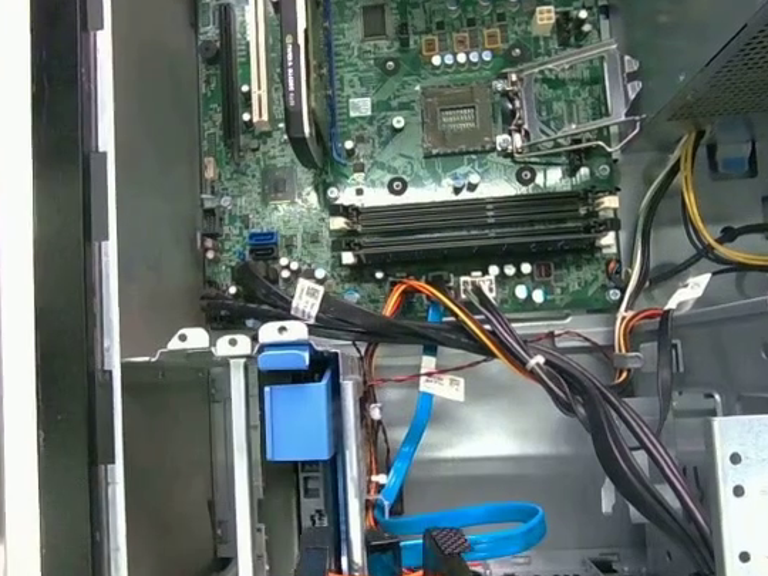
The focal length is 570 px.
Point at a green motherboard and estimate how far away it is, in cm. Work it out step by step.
Pixel: (404, 67)
Edges: (204, 150), (606, 150)
Size in the image = 606 - 204 = 402 px
Physical size ≈ 24.1 cm
Distance from the camera = focal length × physical size / size in the image = 570 × 24.1 / 402 = 34.2 cm
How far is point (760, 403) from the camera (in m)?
0.20
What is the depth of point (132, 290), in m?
0.23
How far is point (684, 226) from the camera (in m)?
0.30
